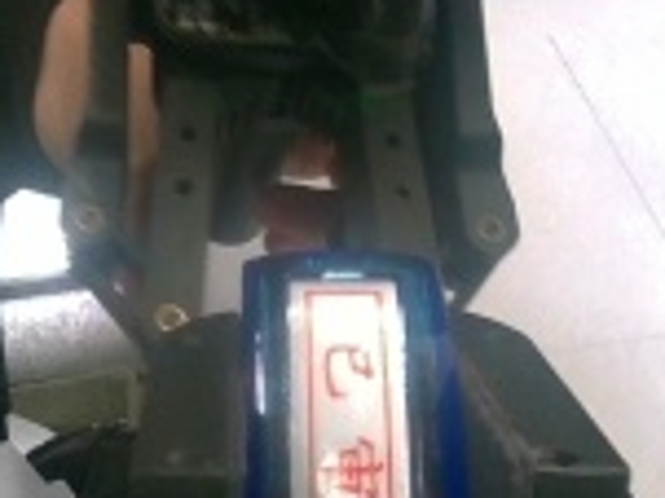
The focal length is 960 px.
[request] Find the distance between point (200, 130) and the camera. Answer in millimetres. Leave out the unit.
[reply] 170
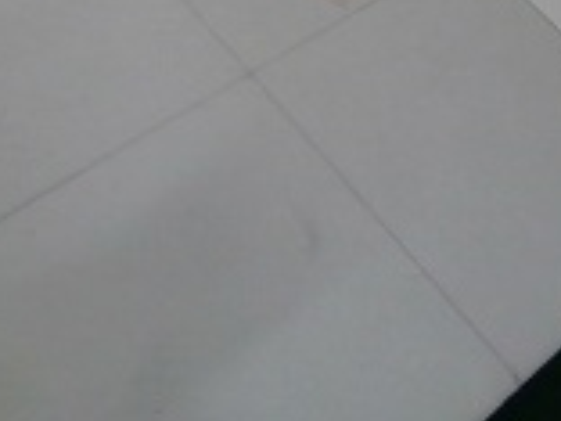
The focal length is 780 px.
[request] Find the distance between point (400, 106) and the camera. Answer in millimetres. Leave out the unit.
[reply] 232
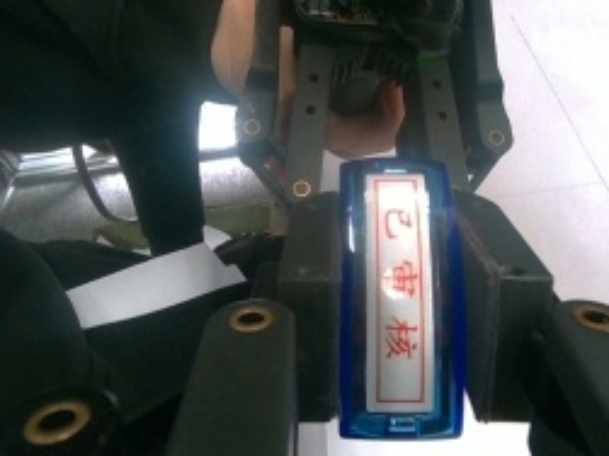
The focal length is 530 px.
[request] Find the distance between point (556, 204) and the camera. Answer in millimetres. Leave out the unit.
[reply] 313
